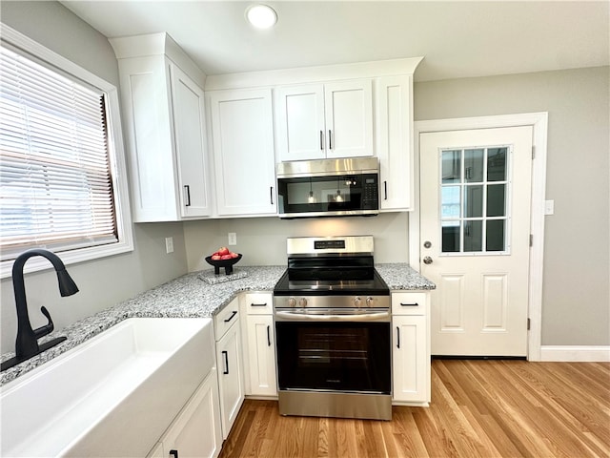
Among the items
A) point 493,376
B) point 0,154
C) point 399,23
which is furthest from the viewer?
point 493,376

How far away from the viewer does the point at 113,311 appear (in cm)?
137

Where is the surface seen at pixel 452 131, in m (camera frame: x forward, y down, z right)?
(2.11, -0.81, 1.23)

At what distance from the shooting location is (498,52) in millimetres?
1742

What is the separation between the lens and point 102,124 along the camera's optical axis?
1468 millimetres

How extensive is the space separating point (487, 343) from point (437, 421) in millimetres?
987

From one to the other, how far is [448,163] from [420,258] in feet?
2.73

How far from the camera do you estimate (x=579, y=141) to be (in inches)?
80.0

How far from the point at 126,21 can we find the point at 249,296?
1717 mm

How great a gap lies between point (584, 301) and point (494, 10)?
2348 mm

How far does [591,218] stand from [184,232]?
134 inches

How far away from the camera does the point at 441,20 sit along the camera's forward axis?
1418 millimetres

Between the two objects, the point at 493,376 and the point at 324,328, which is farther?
the point at 493,376

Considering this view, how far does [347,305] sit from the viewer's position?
5.15 feet

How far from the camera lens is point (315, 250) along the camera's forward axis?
7.12ft

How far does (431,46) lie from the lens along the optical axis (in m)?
1.64

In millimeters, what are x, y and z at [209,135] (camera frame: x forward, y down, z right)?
(1987, -730, -753)

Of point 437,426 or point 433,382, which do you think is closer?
point 437,426

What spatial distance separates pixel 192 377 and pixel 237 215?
1206 mm

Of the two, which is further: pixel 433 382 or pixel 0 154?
pixel 433 382

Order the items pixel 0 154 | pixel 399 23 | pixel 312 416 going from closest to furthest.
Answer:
pixel 0 154 → pixel 399 23 → pixel 312 416

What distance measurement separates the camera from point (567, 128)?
2.03 meters

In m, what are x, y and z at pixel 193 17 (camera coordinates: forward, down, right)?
(1.35, -1.13, -0.60)
